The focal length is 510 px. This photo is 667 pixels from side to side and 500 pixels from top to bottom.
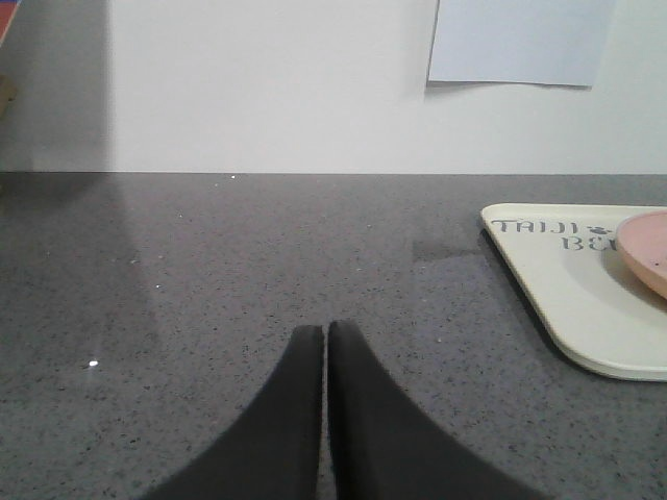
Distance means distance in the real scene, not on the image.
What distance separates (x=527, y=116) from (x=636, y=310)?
0.364 metres

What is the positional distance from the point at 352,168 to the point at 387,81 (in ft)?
0.389

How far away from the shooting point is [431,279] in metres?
0.402

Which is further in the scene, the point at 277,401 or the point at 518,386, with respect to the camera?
the point at 518,386

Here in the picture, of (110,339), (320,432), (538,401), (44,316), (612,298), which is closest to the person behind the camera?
(320,432)

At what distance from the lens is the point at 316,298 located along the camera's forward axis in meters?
0.373

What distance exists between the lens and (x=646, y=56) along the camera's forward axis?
630 mm

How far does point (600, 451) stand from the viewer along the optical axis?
24.4 cm

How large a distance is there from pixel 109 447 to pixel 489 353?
0.216 metres

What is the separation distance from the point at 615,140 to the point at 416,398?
1.823 feet

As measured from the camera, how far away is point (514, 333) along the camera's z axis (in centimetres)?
33.4

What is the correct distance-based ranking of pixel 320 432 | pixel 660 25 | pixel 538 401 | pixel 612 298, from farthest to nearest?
pixel 660 25
pixel 612 298
pixel 538 401
pixel 320 432

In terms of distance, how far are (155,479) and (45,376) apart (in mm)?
108

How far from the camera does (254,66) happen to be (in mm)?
635

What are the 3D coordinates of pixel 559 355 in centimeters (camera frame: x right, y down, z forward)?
(14.5, 7.8, 31.3)

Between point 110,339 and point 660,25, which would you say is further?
point 660,25

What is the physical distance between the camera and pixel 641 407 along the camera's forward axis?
27.1cm

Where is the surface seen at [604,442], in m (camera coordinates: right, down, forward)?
(0.138, 0.104, 0.250)

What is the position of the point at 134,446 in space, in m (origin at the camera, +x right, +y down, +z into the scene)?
(-0.087, 0.104, 0.245)

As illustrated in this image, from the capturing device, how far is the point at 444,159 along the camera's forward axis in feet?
2.234

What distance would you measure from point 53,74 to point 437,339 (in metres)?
0.568

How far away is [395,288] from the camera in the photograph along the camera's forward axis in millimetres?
389

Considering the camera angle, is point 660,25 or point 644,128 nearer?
point 660,25
